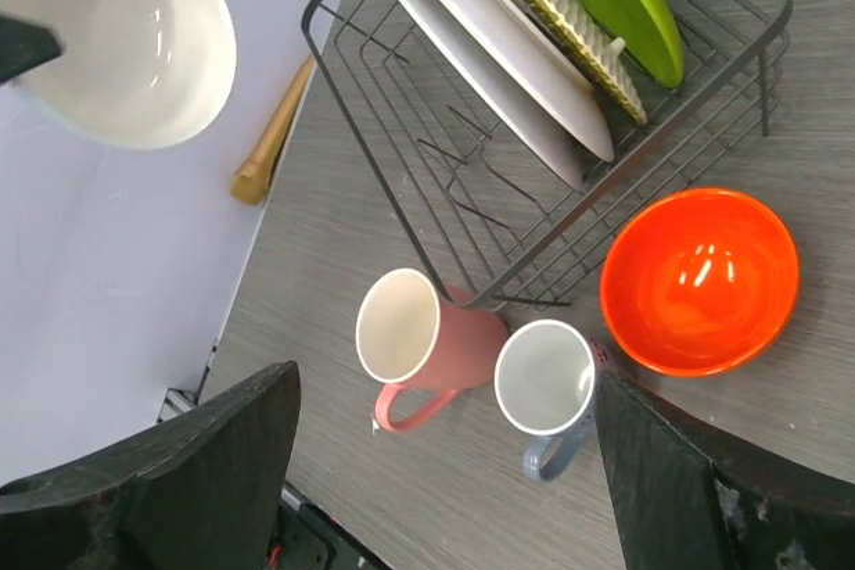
**Question:** Is it the pink mug or the orange-red bowl that's farther from the camera? Return JSON.
**Answer:** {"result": "pink mug"}

**Question:** narrower than 0.2 m, the pink mug? Return JSON.
**Answer:** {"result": true}

**Question:** Along the viewing direction, how far away is the lime-green plate? In m, please. Return JSON.
**Answer:** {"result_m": 0.360}

